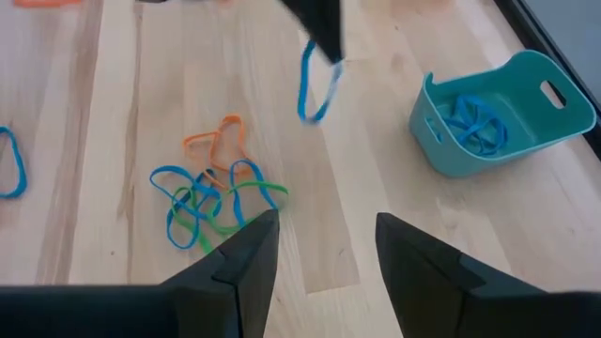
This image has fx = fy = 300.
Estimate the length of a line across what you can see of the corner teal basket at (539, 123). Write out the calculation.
Actual size ≈ 16.1 cm
Edges: (415, 135), (572, 81)
Apparent size = √((572 - 415)² + (135 - 81)²) = 166 px
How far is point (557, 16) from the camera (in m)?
0.418
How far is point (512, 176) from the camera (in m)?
0.315
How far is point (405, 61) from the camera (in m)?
0.373
